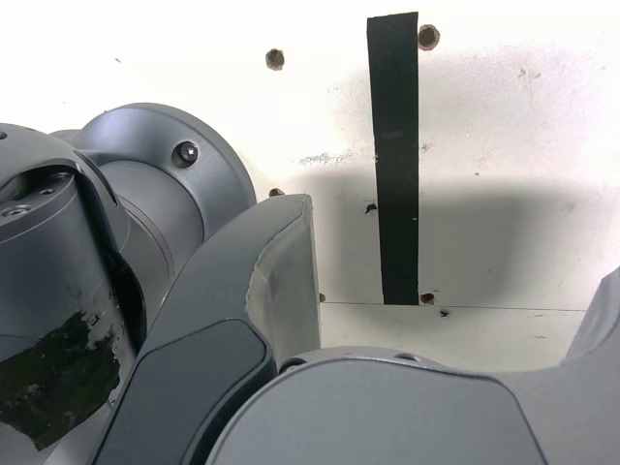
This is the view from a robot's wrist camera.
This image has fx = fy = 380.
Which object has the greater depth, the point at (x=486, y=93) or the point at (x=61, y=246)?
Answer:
the point at (x=486, y=93)
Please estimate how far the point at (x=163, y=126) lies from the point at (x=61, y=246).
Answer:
0.09 m
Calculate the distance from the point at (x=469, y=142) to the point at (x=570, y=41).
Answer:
0.05 m
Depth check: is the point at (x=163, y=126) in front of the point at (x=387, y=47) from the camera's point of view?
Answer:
nope
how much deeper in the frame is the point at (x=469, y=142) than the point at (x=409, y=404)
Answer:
0.11 m
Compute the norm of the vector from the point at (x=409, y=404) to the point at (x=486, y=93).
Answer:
0.14 m
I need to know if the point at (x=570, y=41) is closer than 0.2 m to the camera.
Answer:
yep
